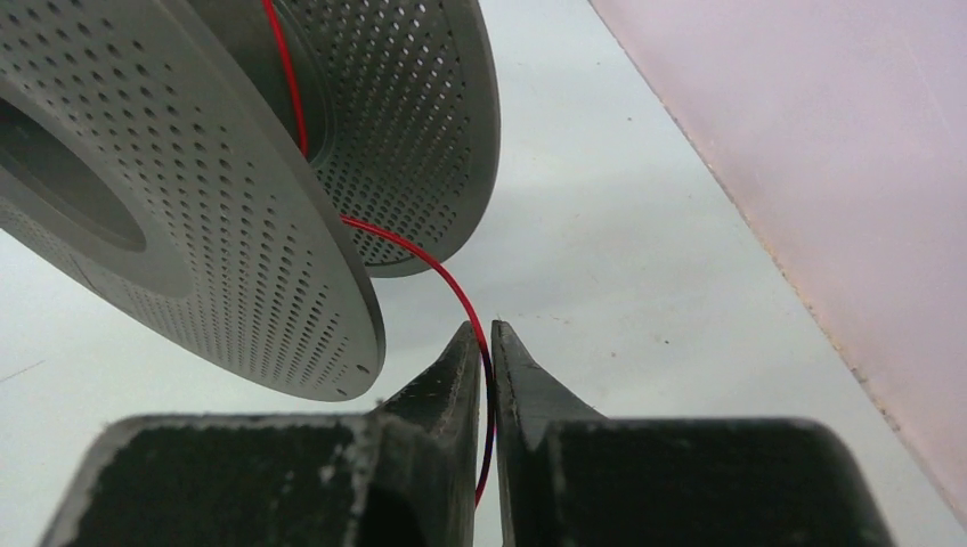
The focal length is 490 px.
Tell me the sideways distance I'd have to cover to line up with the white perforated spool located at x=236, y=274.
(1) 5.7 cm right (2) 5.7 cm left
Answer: (2) 5.7 cm left
